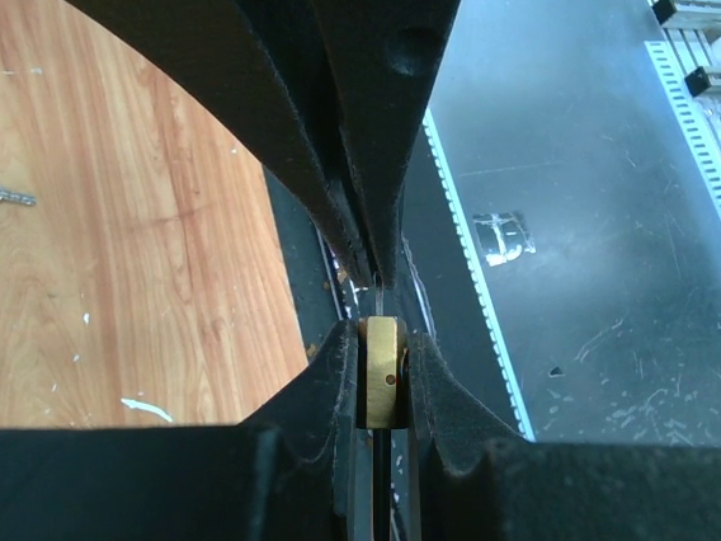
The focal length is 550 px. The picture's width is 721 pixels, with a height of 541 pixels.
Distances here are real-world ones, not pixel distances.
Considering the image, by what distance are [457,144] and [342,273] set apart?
0.584 feet

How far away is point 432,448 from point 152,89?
43.0 cm

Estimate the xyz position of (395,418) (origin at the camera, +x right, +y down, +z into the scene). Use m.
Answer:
(0.008, 0.032, 0.119)

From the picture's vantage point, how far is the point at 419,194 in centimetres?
47.5

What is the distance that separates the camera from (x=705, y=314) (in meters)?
0.54

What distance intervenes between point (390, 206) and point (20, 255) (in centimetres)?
34.1

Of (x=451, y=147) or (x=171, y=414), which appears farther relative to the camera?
(x=451, y=147)

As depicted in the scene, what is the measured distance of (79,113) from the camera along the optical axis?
0.41m

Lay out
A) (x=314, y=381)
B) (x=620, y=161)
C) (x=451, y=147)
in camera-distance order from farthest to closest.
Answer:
(x=620, y=161) → (x=451, y=147) → (x=314, y=381)

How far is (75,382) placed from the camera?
1.151ft

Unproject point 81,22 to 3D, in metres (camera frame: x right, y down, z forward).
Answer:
(-0.214, -0.191, 0.430)

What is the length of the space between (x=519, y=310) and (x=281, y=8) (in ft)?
1.42

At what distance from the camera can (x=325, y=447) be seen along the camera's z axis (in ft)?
0.23

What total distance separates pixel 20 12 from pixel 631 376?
582 mm

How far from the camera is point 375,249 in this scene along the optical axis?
0.403 feet

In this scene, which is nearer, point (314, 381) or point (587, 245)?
point (314, 381)

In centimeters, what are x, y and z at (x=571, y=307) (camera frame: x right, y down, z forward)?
(19.3, 3.4, 49.1)

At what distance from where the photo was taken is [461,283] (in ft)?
1.51

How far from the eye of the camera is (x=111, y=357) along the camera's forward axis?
362 millimetres

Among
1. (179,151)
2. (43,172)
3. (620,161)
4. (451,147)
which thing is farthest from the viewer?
(620,161)

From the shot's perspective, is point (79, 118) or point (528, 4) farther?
point (528, 4)

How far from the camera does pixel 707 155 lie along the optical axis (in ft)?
2.06

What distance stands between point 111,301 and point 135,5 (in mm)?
343
